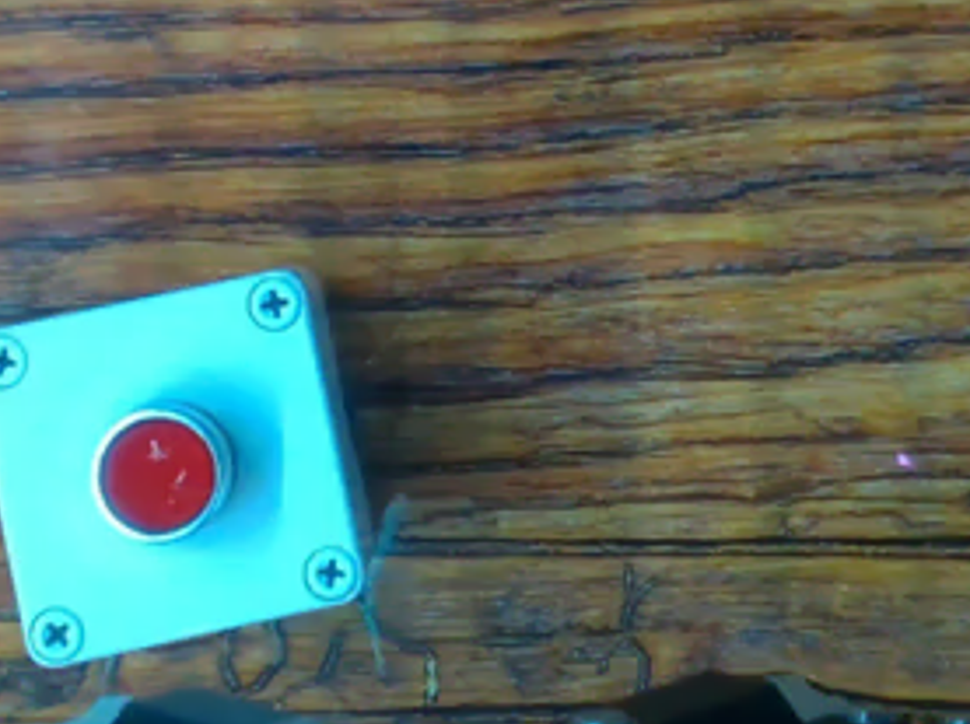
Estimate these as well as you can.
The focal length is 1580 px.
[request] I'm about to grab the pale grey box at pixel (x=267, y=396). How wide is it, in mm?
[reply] Approx. 73 millimeters.
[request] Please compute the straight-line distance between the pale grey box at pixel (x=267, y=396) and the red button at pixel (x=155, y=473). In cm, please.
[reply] Approx. 2.8 centimeters.
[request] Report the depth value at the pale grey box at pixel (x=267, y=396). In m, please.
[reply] Approx. 0.329 meters.
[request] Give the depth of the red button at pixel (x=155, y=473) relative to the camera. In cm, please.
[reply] Approx. 31.5 centimeters.
